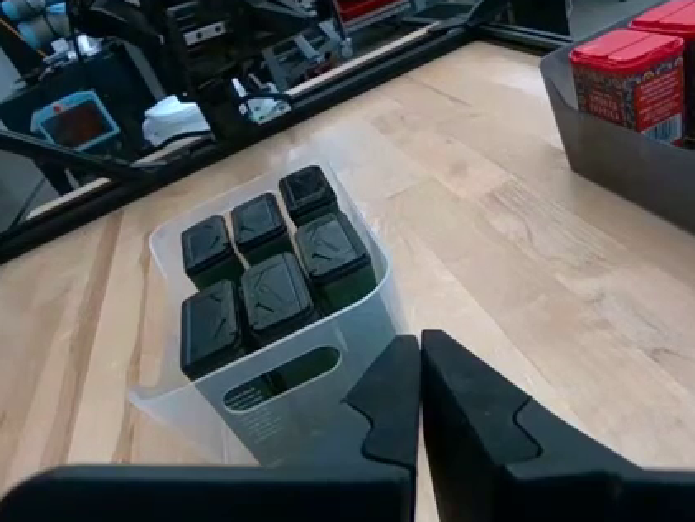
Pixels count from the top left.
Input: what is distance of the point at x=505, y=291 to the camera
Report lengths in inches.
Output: 12.8 inches
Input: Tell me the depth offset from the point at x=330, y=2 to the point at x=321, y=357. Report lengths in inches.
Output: -13.0 inches
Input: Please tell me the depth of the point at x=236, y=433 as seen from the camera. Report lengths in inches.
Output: 10.4 inches
